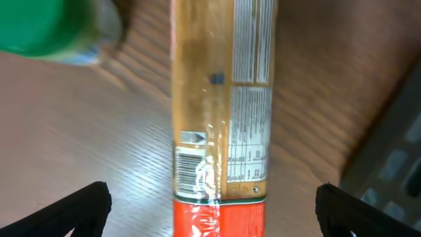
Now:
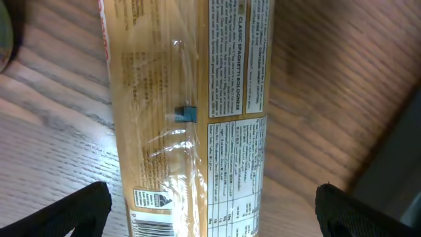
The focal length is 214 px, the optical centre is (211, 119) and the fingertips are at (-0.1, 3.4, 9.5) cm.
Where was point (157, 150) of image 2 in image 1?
[197, 102]
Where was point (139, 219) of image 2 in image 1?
[181, 152]
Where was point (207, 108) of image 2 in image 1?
[230, 75]
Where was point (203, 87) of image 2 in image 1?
[228, 62]
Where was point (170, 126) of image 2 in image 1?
[205, 86]
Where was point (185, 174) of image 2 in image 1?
[213, 120]
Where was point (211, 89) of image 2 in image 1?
[233, 63]
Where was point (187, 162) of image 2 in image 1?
[215, 112]
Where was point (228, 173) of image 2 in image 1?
[243, 124]
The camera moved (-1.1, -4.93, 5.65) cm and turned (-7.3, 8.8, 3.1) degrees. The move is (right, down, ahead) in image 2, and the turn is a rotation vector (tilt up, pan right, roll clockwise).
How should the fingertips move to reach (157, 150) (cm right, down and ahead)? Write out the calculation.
Match in image 1: (197, 102)
Lens distortion: small
Corrected for the turn = (197, 102) rotated by (7.3, -8.8, -3.1) degrees = (161, 75)
Shift in y = 75 − 150 = -75 px
Pixels from centre = 75 − 119 = -44 px
Depth = (focal length × move down − pixels from centre × move ahead) / shift = (214 × (-4.93) − (-44) × 5.65) / (-75) = (-1055.02 − (-248.6)) / (-75) = -806.42 / (-75) = 10.8 cm
Right of the camera = (x − centre x) × depth / focal length = (157 − 211) × 10.8 / 214 = -2.7 cm
Down from the camera = (y − centre y) × depth / focal length = (150 − 119) × 10.8 / 214 = 1.6 cm
From the fingertips = (right, down, depth) − fingertips = (-2.7, 1.6, 10.8) − (-0.1, 3.4, 9.5) = (-2.6, -1.8, 1.3) cm
Between the fingers? no
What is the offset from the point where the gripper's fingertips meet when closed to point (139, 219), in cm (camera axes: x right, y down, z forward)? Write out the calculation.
Match in image 1: (181, 152)
Lens distortion: small
Corrected for the turn = (181, 152) rotated by (7.3, -8.8, -3.1) degrees = (148, 128)
Shift in y = 128 − 219 = -91 px
Pixels from centre = 128 − 119 = 9 px
Depth = (focal length × move down − pixels from centre × move ahead) / shift = (214 × (-4.93) − 9 × 5.65) / (-91) = (-1055.02 − 50.85) / (-91) = -1105.87 / (-91) = 12.2 cm
Right of the camera = (x − centre x) × depth / focal length = (139 − 211) × 12.2 / 214 = -4.1 cm
Down from the camera = (y − centre y) × depth / focal length = (219 − 119) × 12.2 / 214 = 5.7 cm
From the fingertips = (right, down, depth) − fingertips = (-4.1, 5.7, 12.2) − (-0.1, 3.4, 9.5) = (-4.0, 2.3, 2.7) cm
Between the fingers? no
